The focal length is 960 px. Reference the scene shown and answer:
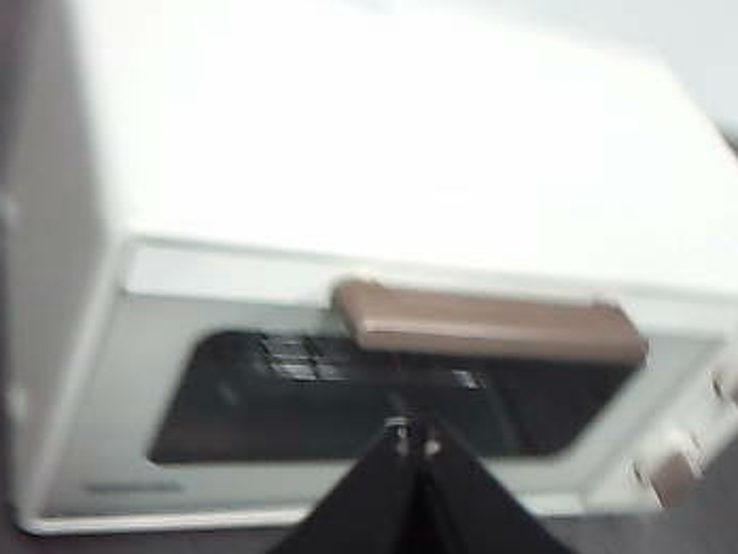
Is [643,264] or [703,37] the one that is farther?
[703,37]

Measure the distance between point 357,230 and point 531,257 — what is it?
0.077 m

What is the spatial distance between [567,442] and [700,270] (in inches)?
4.88

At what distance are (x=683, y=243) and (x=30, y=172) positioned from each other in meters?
0.298

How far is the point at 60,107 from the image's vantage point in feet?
1.269

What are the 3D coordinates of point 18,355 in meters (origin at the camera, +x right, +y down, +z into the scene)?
(-0.153, 0.034, 0.431)

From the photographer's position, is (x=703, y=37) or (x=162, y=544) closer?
(x=162, y=544)

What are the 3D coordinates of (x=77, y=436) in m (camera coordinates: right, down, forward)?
(-0.111, 0.061, 0.376)

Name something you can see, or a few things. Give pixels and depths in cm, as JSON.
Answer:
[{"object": "oven", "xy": [423, 230], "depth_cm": 36.4}]

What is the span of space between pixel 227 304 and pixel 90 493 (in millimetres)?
122

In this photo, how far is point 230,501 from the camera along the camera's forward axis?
1.454 feet

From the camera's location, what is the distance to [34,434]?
38.8 cm

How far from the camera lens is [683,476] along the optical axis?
0.522 m

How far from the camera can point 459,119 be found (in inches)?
17.21

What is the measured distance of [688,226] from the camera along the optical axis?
453mm

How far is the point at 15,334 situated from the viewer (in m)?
0.442

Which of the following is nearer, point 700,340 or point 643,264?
point 643,264

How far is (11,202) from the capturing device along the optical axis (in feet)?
1.589
